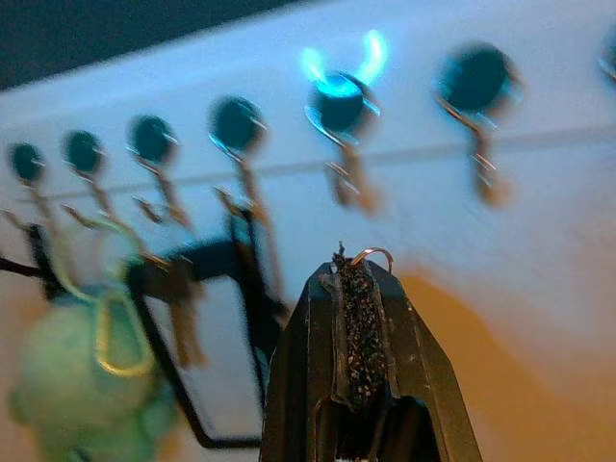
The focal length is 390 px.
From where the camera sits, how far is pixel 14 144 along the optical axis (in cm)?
19.3

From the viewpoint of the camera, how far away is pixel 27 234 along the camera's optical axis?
200mm

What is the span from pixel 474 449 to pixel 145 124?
15.8 cm

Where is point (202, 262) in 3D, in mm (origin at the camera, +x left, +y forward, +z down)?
(44, 161, 15)

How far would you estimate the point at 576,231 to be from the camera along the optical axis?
114mm

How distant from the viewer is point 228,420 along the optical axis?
18.1 cm

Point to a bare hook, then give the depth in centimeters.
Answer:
[346,119], 12.9 centimeters

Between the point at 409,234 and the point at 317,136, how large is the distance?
0.047m

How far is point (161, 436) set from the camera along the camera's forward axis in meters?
0.192

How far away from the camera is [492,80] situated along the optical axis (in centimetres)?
11.2

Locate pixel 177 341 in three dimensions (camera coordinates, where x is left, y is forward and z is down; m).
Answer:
(0.059, 0.173, 0.052)

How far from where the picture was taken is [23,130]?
0.189 meters

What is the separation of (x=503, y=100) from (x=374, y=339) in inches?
3.23

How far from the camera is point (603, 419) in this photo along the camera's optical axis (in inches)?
4.92

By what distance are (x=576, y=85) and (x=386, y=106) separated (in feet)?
0.172

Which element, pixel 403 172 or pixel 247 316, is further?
pixel 247 316

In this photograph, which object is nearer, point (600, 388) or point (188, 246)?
point (600, 388)

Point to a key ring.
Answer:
(372, 254)
